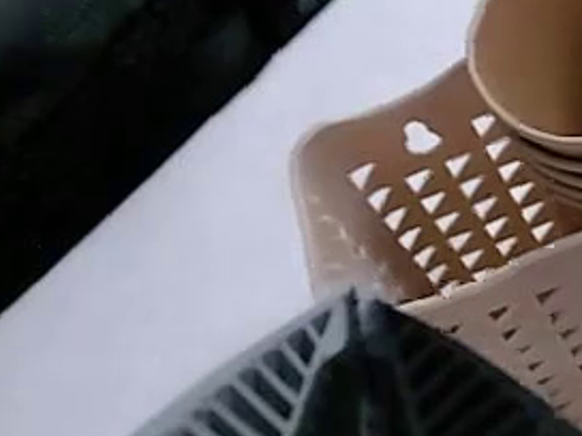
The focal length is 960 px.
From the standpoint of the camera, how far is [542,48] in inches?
10.99

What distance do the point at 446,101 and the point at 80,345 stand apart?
29.5 cm

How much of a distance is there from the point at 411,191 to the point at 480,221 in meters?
0.03

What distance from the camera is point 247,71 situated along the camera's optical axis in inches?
34.42

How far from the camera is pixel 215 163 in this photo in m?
0.55

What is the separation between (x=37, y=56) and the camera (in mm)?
743

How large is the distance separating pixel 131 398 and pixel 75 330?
6.0 centimetres

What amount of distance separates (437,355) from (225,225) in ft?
1.32

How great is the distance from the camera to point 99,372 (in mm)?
517

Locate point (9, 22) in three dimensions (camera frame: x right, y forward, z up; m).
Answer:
(-0.199, 0.716, 0.141)

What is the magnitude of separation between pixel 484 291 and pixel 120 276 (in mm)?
305

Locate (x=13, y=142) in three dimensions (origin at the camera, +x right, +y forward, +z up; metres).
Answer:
(-0.212, 0.782, 0.060)

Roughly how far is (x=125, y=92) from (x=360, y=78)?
0.34 meters

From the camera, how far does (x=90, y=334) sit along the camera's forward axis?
0.53 meters

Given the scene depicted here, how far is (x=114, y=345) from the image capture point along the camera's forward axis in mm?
521

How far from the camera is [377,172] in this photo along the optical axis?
1.064 feet

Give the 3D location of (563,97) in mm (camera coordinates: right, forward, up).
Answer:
(84, 291, 37)

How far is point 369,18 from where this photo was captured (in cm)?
53.8
